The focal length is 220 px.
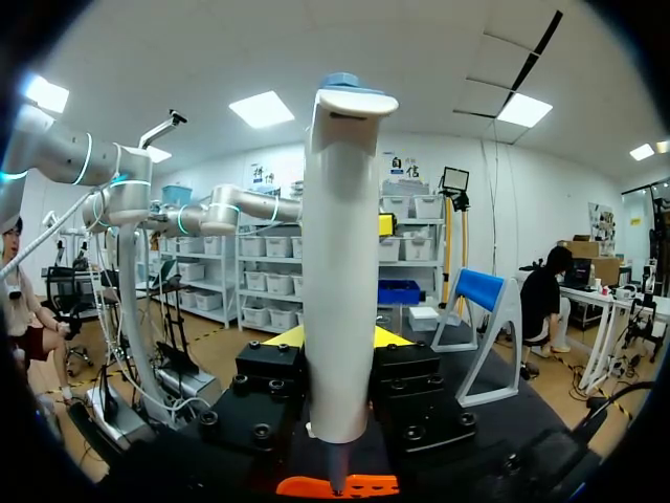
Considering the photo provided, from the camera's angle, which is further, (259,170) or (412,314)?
(259,170)

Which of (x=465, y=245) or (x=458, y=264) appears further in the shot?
(x=458, y=264)

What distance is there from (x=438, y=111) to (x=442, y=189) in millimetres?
1040

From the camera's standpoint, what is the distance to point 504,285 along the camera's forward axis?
0.315 metres

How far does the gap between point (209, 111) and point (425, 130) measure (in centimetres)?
273.6

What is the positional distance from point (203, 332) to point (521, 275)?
12.568 ft

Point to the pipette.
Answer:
(341, 262)

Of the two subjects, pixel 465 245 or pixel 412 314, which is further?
pixel 465 245

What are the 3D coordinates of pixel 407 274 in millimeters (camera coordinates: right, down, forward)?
(839, 360, 2610)

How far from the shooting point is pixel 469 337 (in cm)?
65.1

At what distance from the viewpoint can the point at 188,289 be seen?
293.2 centimetres

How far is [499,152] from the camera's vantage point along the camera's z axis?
92.06 inches

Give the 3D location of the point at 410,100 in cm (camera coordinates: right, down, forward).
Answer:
(75.7, -152.9, 189.0)

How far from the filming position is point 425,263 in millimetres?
2053

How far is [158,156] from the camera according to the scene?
276.5 centimetres

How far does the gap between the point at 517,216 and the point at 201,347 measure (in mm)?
4208

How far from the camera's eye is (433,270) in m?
2.522

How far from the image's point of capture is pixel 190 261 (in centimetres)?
316.3
